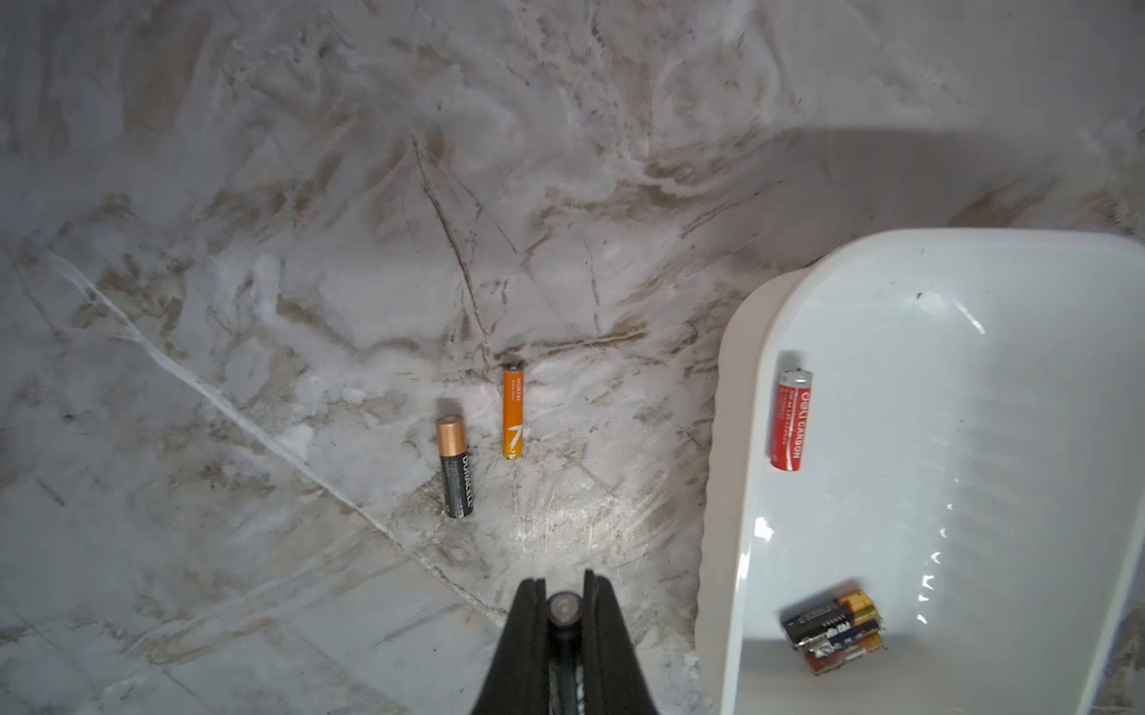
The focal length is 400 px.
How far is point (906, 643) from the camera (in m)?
0.240
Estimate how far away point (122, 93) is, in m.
0.183
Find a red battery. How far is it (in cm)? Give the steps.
Location: (793, 395)
Edges: (785, 470), (796, 369)
Span in pixels = sqrt((796 - 785)**2 + (470 - 369)**2) = 102 px
Actual span ~ 5.0 cm
Depth = focal length * actual span / span in pixels = 400 * 5.0 / 102 = 19.6 cm
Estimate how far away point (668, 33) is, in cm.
18.9
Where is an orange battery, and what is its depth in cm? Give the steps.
Location: (514, 370)
Edges: (512, 458), (513, 364)
Span in pixels = sqrt((513 - 512)**2 + (458 - 364)**2) = 94 px
Actual span ~ 4.7 cm
Depth = focal length * actual span / span in pixels = 400 * 4.7 / 94 = 20.0 cm
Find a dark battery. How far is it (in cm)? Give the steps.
Location: (451, 425)
Edges: (449, 416), (461, 517)
Span in pixels = sqrt((461 - 449)**2 + (517 - 416)**2) = 102 px
Actual span ~ 5.2 cm
Depth = focal length * actual span / span in pixels = 400 * 5.2 / 102 = 20.4 cm
